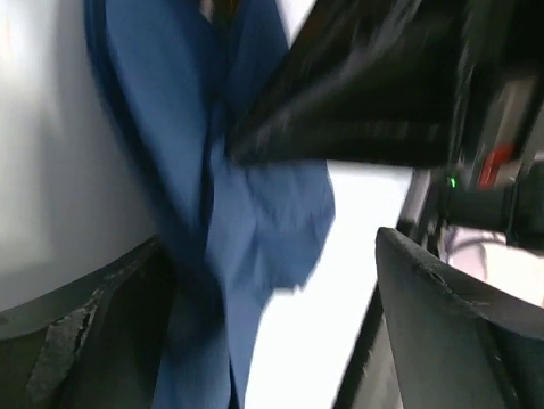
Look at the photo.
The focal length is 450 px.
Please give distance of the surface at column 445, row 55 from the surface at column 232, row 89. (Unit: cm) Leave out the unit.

8

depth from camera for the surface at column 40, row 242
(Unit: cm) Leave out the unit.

12

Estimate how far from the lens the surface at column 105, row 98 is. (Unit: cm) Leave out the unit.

13

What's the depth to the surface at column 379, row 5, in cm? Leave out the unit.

11

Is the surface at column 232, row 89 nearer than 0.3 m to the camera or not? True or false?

true

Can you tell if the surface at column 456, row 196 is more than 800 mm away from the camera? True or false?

false

